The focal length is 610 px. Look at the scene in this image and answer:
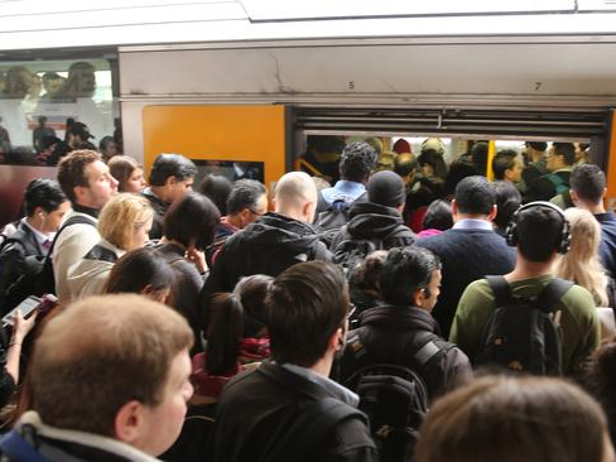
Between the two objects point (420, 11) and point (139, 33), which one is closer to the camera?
point (420, 11)

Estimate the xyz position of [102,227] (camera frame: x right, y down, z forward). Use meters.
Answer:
(-0.86, -0.01, 2.58)

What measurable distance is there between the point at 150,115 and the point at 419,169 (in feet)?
7.27

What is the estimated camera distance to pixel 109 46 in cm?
502

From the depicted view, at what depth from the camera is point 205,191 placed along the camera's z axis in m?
4.02

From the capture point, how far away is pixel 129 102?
505 cm

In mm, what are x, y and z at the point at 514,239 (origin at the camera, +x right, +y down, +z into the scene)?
(737, 29, 2163)

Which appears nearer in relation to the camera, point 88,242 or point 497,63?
point 88,242

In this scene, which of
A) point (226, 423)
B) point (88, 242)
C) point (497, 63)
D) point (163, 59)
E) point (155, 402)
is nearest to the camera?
point (155, 402)

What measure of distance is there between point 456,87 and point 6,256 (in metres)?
2.89

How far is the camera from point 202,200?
8.89 feet

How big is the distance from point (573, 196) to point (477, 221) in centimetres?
79

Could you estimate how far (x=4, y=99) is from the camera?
5.73 m

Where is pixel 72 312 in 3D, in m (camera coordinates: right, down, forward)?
(-0.40, 0.14, 1.06)

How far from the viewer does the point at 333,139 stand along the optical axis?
469 centimetres

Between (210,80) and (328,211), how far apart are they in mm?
1771

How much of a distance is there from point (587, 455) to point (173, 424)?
67cm

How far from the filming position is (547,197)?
433 centimetres

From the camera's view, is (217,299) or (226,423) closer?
(226,423)

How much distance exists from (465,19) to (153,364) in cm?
353

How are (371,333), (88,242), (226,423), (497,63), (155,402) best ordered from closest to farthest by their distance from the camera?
(155,402), (226,423), (371,333), (88,242), (497,63)

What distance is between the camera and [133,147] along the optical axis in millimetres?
5121

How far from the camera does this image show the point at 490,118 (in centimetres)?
406
